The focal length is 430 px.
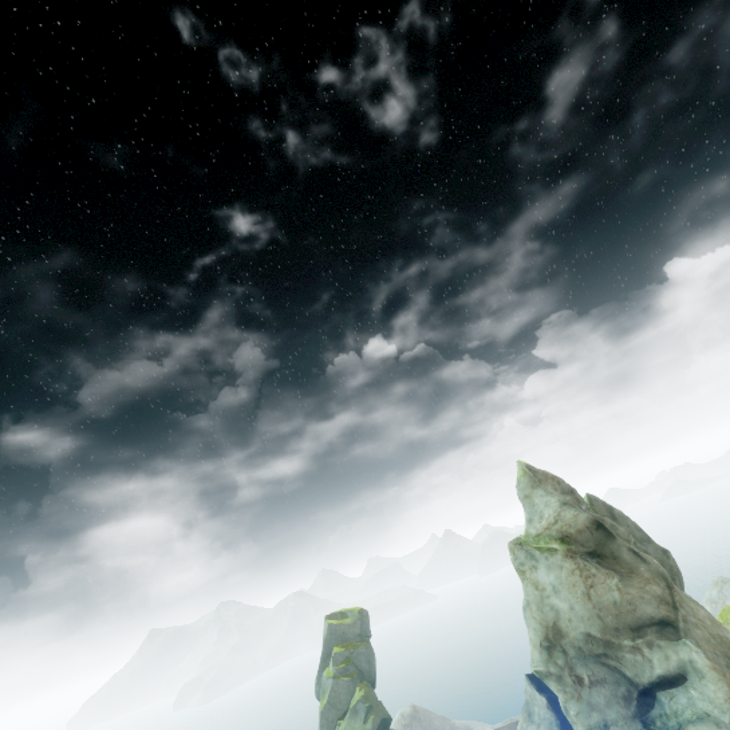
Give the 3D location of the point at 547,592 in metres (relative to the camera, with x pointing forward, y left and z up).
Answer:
(36.87, -16.07, -20.44)

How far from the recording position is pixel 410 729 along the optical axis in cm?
6802

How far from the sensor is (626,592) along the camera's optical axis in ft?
110

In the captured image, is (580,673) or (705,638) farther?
(580,673)

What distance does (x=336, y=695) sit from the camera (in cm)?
5731

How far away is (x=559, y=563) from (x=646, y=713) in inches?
439

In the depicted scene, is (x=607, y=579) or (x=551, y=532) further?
(x=551, y=532)

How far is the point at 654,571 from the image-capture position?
114ft

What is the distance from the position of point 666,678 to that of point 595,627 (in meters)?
5.10

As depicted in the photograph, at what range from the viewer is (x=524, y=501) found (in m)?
42.4

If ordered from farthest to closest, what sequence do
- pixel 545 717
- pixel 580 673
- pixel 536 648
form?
1. pixel 545 717
2. pixel 536 648
3. pixel 580 673

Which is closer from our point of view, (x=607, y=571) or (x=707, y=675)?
(x=707, y=675)

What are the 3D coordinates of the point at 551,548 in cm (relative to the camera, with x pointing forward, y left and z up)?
(3801, -1688, -1702)

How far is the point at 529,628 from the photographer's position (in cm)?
3714

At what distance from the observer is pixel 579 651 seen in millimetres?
34026

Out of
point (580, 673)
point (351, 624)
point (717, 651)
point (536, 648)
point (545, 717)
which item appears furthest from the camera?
point (351, 624)

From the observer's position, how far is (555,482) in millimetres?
43864

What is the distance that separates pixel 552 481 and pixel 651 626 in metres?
14.3

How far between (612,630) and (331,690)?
42.1 meters

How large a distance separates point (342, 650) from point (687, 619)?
4559cm

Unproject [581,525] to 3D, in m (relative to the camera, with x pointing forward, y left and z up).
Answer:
(37.71, -19.51, -14.84)

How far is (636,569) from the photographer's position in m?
35.1

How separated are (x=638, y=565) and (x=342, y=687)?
145 ft
